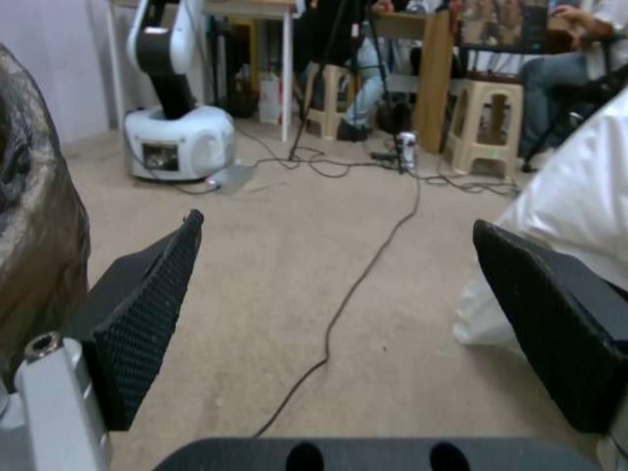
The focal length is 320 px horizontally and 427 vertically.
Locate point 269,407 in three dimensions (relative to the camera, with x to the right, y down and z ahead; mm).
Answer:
(-89, 246, 624)

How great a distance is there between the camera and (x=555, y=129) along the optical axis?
6.149 ft

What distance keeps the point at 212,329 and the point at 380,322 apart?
42.6 centimetres

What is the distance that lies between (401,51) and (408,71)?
14.4cm

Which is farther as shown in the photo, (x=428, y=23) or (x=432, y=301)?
(x=428, y=23)

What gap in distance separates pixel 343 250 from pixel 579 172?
0.694m

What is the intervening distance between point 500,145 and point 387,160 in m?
0.655

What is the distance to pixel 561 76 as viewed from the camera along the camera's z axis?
1737mm

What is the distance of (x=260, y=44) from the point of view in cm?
400.6

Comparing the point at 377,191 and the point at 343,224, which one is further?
the point at 377,191

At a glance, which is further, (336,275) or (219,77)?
(219,77)

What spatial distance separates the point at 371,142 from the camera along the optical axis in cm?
232.7

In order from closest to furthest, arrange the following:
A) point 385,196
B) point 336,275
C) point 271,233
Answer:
point 336,275 < point 271,233 < point 385,196

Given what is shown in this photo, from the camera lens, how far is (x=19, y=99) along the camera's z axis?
0.170 m

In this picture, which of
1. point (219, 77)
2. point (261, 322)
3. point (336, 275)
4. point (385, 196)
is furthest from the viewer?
point (219, 77)

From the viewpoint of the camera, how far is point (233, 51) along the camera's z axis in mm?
3349

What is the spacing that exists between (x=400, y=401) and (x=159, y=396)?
1.587 feet

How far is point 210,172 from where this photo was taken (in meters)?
1.524

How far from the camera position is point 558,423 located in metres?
0.617

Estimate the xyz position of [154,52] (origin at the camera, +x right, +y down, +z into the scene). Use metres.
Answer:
(-0.667, -0.585, 1.302)

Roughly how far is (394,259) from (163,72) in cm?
112.4

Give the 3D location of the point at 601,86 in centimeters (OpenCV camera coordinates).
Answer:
(147.7, -59.8, 162.5)

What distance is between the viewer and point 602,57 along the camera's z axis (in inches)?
63.06
